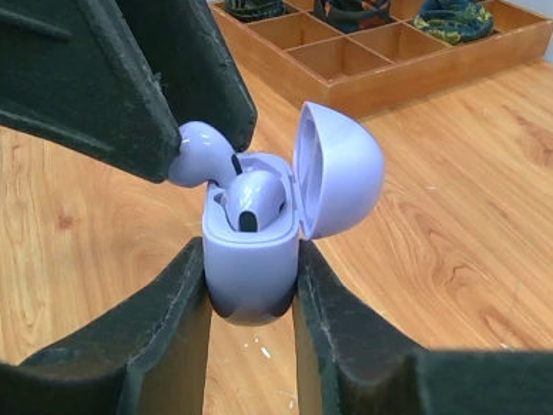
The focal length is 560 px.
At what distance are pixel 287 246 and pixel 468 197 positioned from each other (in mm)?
392

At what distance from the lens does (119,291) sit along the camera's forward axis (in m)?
0.382

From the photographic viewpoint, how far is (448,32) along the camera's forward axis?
624 millimetres

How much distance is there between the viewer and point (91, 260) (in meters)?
0.404

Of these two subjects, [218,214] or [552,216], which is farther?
[552,216]

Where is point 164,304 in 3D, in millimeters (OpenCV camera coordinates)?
(-20, 17, 100)

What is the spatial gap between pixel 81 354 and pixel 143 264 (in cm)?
33.4

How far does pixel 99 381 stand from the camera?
0.054 metres

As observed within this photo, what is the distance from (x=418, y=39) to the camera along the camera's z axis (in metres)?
0.626

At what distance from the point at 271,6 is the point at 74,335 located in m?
0.627

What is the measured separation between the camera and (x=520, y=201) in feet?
1.522

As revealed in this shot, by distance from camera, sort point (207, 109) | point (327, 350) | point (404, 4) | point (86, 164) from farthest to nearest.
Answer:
point (404, 4) > point (86, 164) > point (207, 109) > point (327, 350)

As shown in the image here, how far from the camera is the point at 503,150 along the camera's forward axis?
526 mm

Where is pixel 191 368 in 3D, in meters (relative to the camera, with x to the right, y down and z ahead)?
(-0.016, 0.031, 0.108)

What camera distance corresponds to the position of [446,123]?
0.562 meters

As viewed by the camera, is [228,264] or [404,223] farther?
[404,223]

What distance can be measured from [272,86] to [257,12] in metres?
0.110

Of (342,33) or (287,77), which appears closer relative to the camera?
(287,77)

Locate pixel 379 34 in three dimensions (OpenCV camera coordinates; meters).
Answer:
(0.120, -0.200, 0.634)

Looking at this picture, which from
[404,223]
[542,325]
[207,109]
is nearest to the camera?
[207,109]

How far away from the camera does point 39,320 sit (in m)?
0.362

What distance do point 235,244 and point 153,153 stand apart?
2.7cm

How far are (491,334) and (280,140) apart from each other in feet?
0.861
